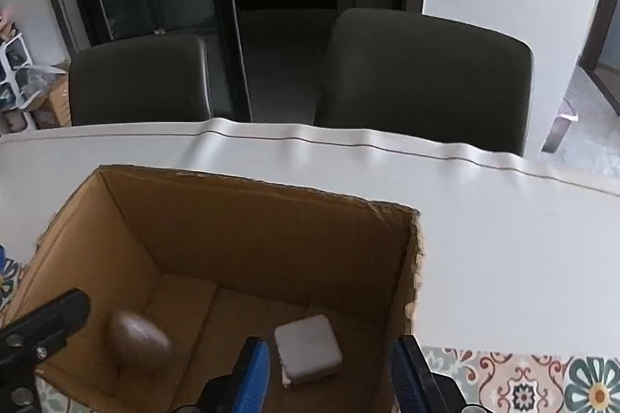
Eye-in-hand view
<question>How much is the width of the white square charger (cm)? Answer in JSON.</question>
<answer>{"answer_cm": 4.5}</answer>
<question>Determine the distance from the silver egg-shaped gadget at (139, 340) to the patterned tile cloth at (619, 396). Measure in cm. Answer in JSON.</question>
<answer>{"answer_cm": 45.8}</answer>
